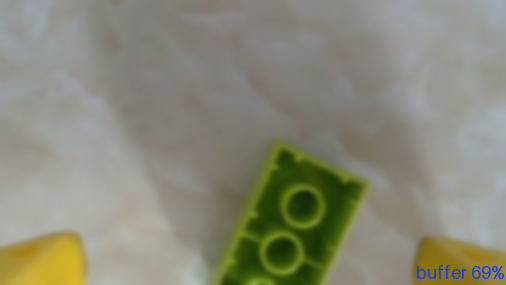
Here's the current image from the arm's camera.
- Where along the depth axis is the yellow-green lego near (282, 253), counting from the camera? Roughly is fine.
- 13 cm
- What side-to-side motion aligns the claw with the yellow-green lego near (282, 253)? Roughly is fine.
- 1 cm to the right
